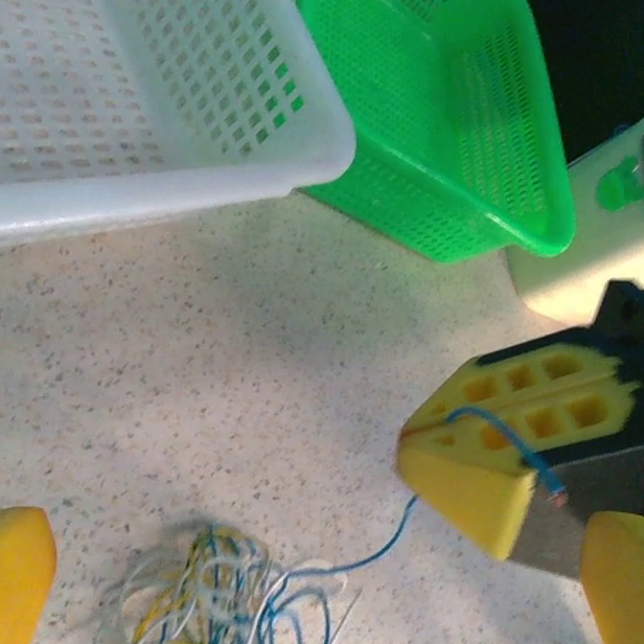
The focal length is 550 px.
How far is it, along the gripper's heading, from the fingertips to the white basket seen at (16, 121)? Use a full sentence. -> Along the gripper's pointing direction, the white basket seen at (16, 121) lies ahead of the fingertips by 236mm.
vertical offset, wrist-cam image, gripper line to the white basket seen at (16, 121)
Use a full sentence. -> Measured in the wrist cam image, the white basket seen at (16, 121)'s vertical distance from the end effector's aim line is 45mm up.
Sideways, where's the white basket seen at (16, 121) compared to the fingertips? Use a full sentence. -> The left/right gap between the gripper fingers and the white basket seen at (16, 121) measures 158mm to the left.
